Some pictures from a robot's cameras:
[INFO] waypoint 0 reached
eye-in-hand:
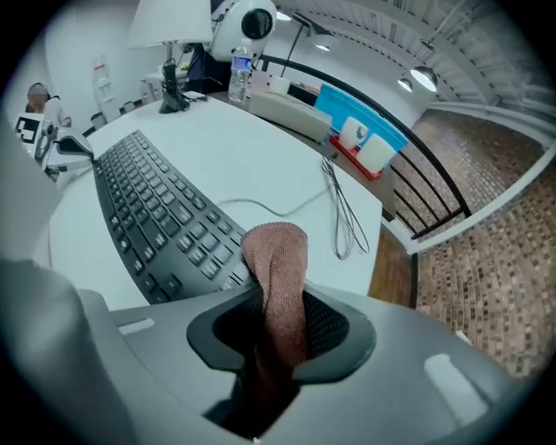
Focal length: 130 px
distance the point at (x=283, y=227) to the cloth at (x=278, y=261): 2.9 cm
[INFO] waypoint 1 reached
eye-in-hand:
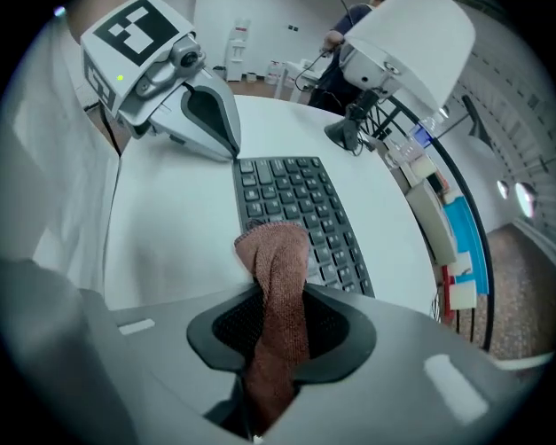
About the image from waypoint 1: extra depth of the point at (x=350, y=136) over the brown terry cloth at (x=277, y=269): 13.1 cm
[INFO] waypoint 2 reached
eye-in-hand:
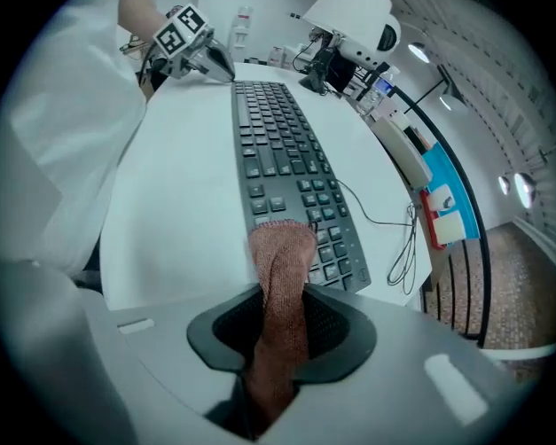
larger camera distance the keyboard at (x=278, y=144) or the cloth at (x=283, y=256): the keyboard
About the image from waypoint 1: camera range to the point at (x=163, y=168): 13.9 cm
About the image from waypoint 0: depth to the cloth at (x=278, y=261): 10.0 cm
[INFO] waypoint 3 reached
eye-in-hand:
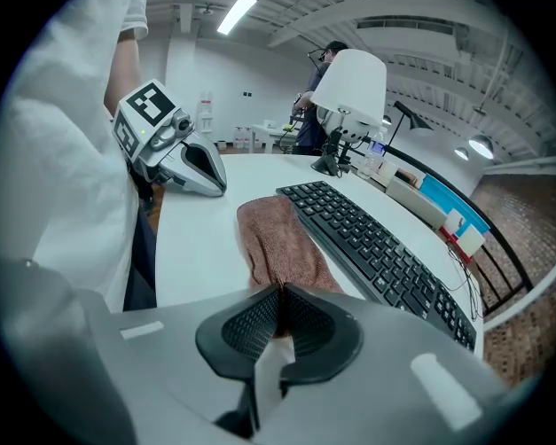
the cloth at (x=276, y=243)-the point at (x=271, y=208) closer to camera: the cloth at (x=276, y=243)
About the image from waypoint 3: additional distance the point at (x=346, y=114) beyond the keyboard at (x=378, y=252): 14.6 cm
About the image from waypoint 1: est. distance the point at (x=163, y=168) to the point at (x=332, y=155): 28.8 cm
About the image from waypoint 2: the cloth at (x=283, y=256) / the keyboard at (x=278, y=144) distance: 14.5 cm
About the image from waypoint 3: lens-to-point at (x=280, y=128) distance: 137.4 cm
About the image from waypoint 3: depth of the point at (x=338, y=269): 14.8 cm
